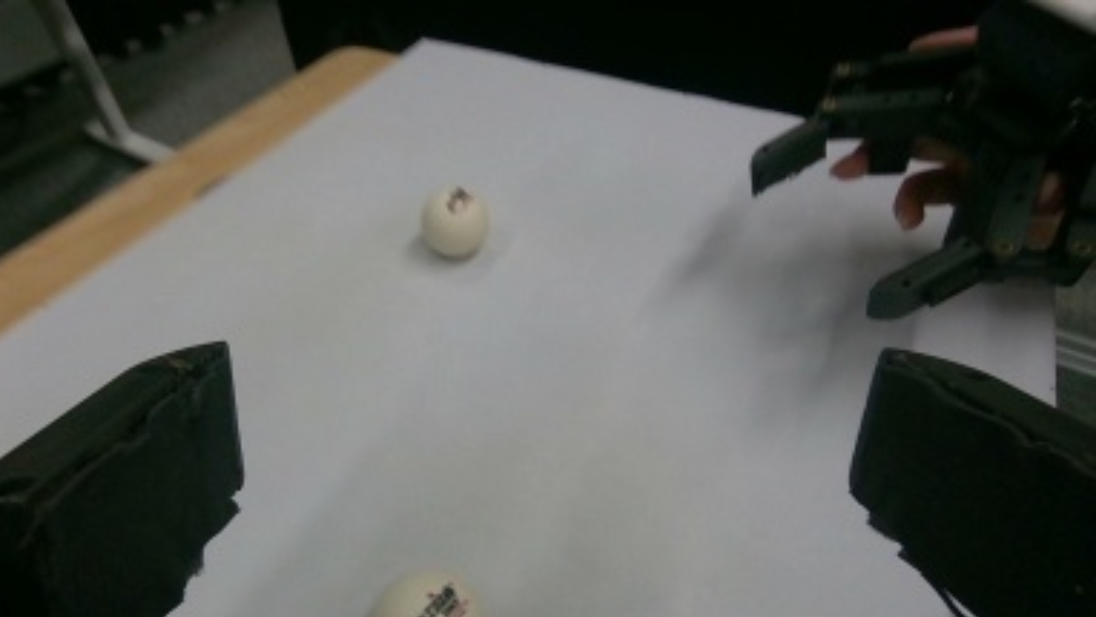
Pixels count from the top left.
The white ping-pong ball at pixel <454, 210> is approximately 38 mm in width.
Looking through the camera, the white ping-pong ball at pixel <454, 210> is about 349 mm away.
